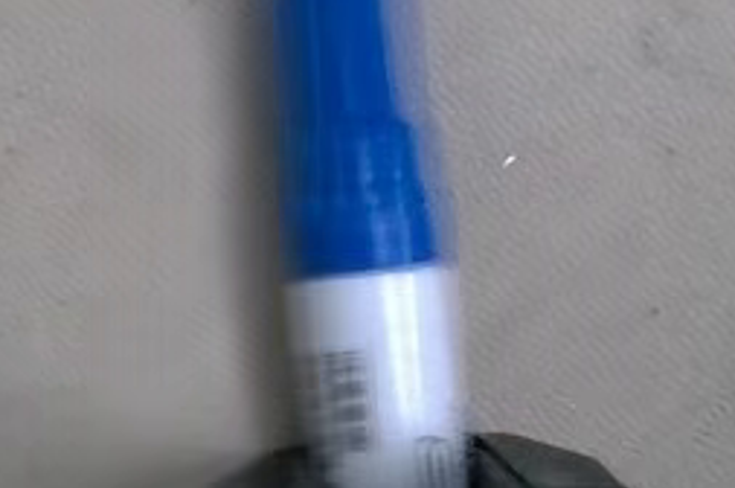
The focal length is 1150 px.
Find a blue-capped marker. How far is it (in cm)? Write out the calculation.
Location: (373, 312)
Endpoints: (326, 476), (464, 458)
Apparent size = √((464 − 326)² + (476 − 458)²) = 139 px
True size ≈ 1.2 cm
Depth = focal length × true size ÷ apparent size = 1150 × 1.2 ÷ 139 = 9.9 cm
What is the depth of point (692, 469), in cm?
11.5
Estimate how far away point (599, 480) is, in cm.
8.9
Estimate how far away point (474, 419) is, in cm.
11.4
